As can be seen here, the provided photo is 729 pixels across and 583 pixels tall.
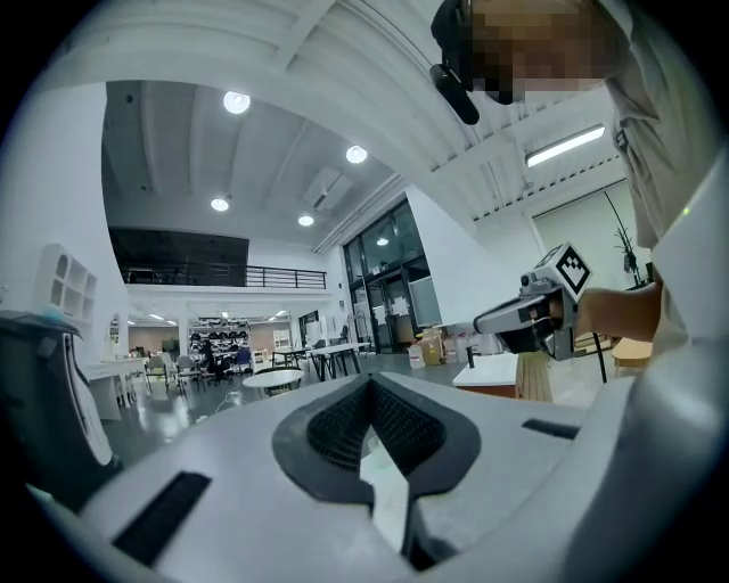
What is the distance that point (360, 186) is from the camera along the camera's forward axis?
5454 mm

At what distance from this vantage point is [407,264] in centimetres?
492.7

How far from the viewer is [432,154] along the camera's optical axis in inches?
60.92

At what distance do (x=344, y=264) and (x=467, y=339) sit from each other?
17.309 ft

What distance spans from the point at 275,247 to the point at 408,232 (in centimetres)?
511.3

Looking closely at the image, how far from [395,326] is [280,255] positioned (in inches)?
202.97

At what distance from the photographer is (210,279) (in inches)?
187.07

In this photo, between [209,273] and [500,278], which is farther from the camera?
[209,273]

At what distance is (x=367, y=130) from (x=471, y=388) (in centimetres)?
201.2

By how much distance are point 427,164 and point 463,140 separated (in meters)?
0.483

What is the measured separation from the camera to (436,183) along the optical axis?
1764 mm

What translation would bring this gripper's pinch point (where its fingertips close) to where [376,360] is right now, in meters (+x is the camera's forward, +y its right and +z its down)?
(4.574, 0.290, 1.951)

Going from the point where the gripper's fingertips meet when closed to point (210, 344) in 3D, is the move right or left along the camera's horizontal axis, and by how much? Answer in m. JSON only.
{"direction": "left", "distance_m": 4.169}

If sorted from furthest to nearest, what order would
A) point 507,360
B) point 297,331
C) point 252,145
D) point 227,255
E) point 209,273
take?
point 297,331 > point 227,255 > point 209,273 > point 252,145 > point 507,360

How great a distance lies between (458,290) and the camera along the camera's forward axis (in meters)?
3.491

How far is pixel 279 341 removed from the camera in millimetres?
9370

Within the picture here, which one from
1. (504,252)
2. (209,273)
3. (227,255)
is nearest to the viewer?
(504,252)

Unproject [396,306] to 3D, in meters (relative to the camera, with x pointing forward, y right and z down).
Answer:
(5.188, 0.945, 0.518)

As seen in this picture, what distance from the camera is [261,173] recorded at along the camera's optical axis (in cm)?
444.0

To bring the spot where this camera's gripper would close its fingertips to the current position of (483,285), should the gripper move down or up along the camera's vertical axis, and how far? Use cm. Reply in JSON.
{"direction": "up", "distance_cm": 14.9}

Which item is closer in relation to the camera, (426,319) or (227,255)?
(426,319)

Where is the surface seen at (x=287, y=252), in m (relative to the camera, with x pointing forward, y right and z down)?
(6.669, -3.224, -1.558)

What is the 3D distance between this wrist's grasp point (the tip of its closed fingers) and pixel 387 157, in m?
1.757

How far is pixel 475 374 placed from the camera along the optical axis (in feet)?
3.491

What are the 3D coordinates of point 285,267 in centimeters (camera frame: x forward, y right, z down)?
(645.9, -320.0, -91.3)

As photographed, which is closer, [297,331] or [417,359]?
[417,359]

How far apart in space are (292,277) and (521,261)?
23.233ft
